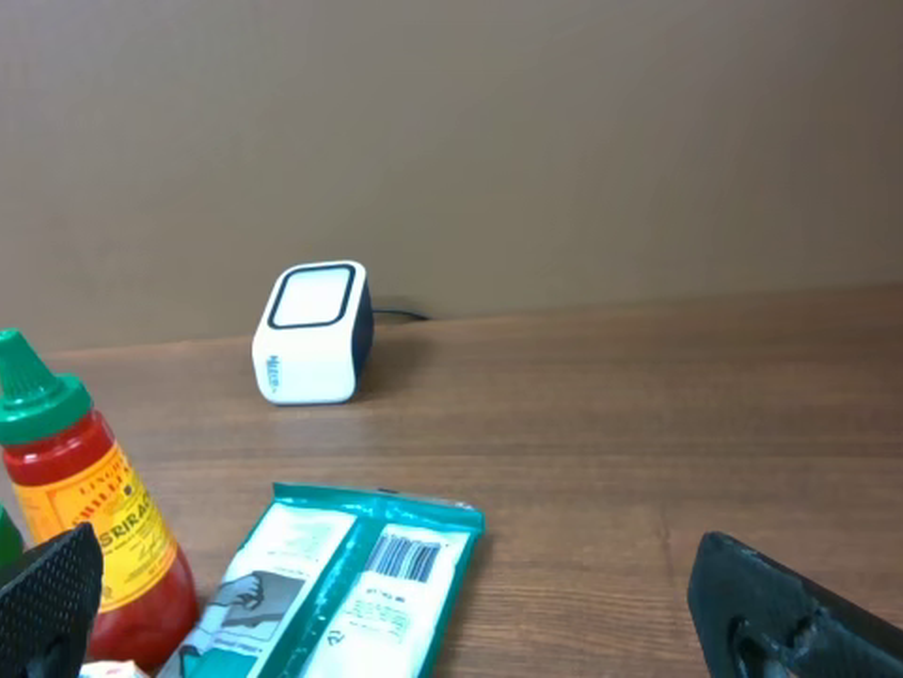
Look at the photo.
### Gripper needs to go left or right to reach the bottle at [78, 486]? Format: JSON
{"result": "left"}

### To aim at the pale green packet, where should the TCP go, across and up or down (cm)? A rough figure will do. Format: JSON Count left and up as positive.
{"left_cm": 3, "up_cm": -17}

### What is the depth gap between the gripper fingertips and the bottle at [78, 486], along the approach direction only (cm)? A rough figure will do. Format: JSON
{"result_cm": 14}

